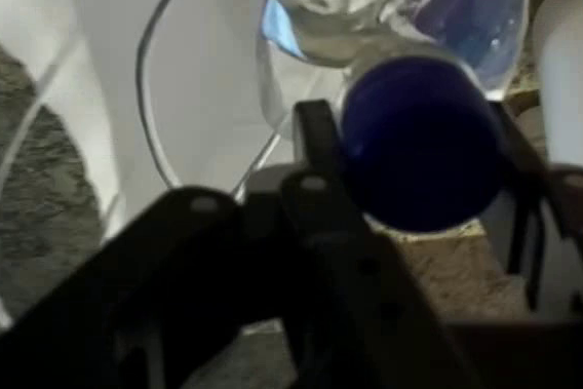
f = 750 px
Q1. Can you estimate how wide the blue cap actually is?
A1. Around 0.029 m.

